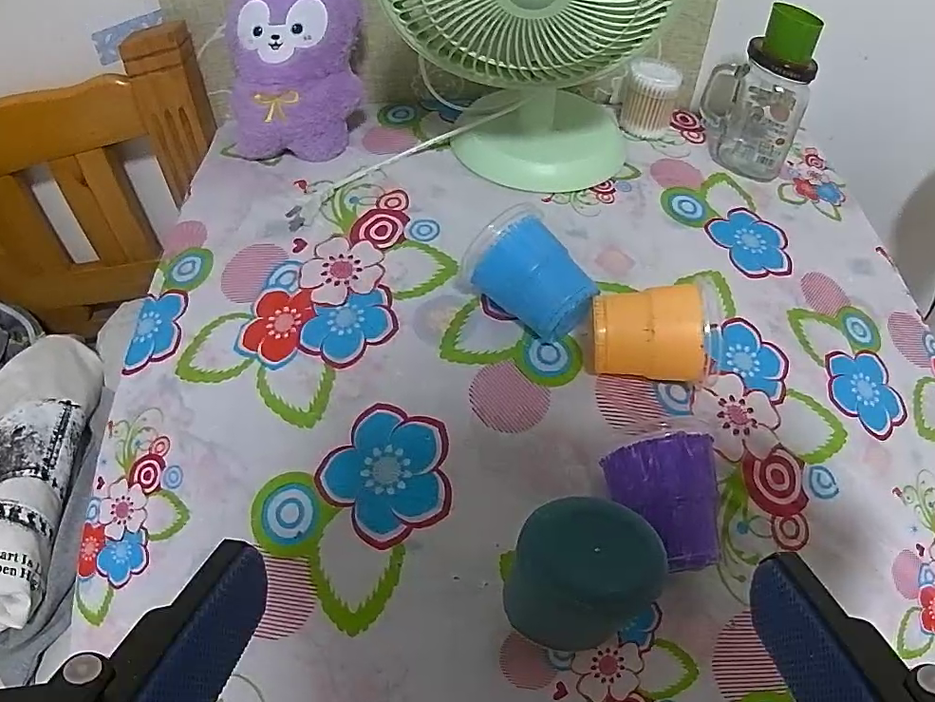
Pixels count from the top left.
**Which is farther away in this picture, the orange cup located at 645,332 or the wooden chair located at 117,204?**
wooden chair

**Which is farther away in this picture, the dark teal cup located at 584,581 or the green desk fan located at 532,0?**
green desk fan

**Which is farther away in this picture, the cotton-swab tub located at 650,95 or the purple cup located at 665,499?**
cotton-swab tub

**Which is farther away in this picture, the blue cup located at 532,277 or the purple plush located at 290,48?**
purple plush

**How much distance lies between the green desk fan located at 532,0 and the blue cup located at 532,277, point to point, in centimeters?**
19.1

